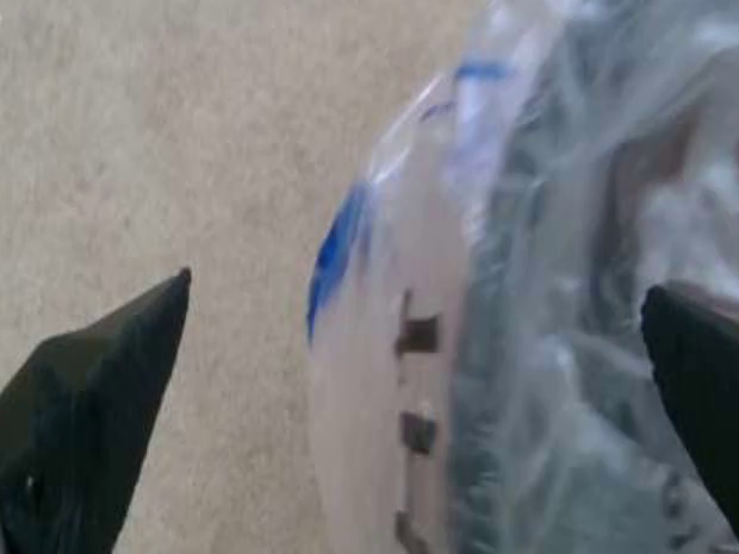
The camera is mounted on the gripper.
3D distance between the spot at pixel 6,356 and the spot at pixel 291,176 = 196 mm
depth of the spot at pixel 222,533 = 357 mm
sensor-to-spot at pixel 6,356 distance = 360 mm
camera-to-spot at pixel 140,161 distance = 374 mm
